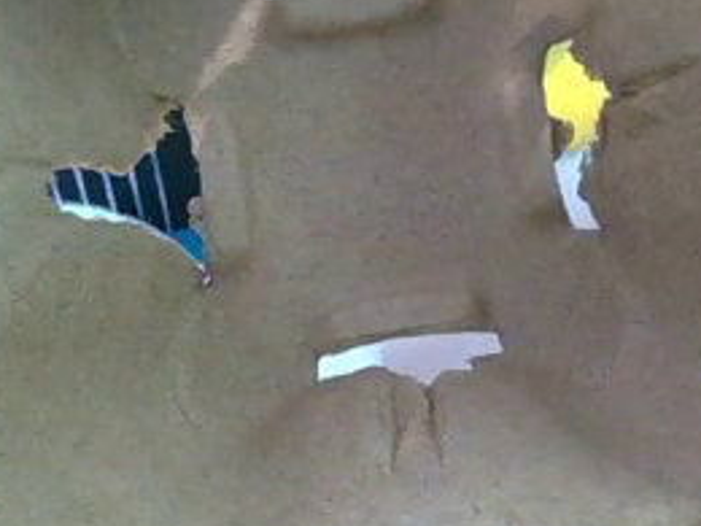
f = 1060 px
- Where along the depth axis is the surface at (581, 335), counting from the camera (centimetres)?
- Its depth is about 11.3 cm.
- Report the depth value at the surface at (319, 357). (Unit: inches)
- Its depth is about 4.8 in.
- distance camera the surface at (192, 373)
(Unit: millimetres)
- It's roughly 114 mm from the lens.
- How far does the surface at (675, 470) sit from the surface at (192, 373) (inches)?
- roughly 2.0 in
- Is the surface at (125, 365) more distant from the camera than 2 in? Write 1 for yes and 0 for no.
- 1
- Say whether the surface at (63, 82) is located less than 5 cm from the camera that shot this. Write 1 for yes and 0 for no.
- 0
